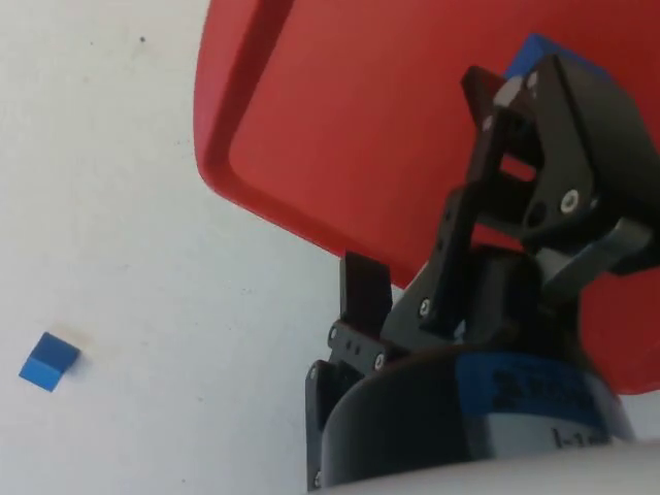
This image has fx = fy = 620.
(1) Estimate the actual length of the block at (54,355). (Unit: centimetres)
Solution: 4.4 cm
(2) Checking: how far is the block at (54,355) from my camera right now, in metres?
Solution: 0.507 m
